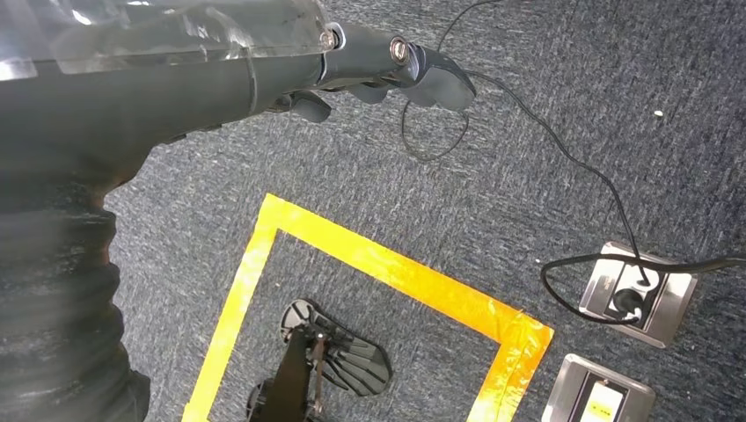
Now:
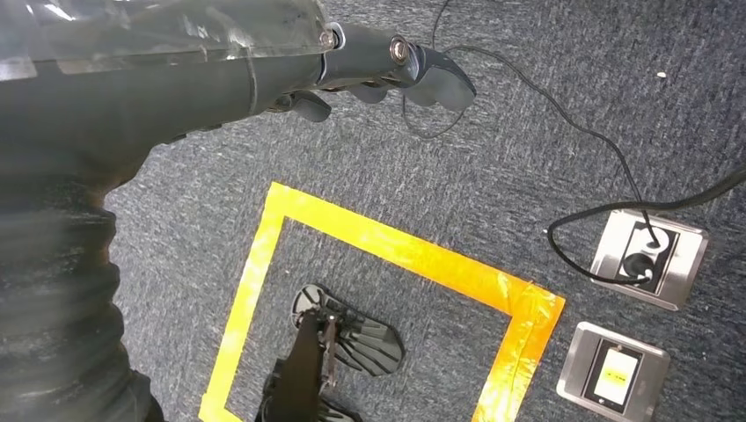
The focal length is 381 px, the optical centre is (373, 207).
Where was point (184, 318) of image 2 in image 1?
[170, 325]
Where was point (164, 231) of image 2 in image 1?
[155, 236]
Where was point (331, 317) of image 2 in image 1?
[319, 335]
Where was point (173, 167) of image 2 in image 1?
[167, 171]
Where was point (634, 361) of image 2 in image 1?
[620, 396]
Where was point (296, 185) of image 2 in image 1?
[290, 198]
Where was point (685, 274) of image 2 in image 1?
[674, 312]
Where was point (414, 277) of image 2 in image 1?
[405, 298]
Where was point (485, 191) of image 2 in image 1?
[479, 217]
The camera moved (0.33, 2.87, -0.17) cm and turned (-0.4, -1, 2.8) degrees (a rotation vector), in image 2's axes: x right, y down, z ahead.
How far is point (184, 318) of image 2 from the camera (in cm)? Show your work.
Match in image 1: (170, 325)
Lens distortion: small
With the camera's turn undone = (170, 325) rotated by (0.4, 1, -2.8) degrees = (185, 331)
Parallax in y = 331 - 318 = 13 px
Pixels from centre = 331 - 207 = 124 px
Depth = (focal length * move down - pixels from centre * move ahead) / parallax = (381 * 2.87 - 124 * (-0.17)) / 13 = (1093.47 - (-21.08)) / 13 = 1114.55 / 13 = 85.7 cm
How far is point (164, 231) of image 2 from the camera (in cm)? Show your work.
Match in image 1: (155, 236)
Lens distortion: small
With the camera's turn undone = (155, 236) rotated by (0.4, 1, -2.8) degrees = (165, 243)
Parallax in y = 243 - 231 = 12 px
Pixels from centre = 243 - 207 = 36 px
Depth = (focal length * move down - pixels from centre * move ahead) / parallax = (381 * 2.87 - 36 * (-0.17)) / 12 = (1093.47 - (-6.12)) / 12 = 1099.59 / 12 = 91.6 cm
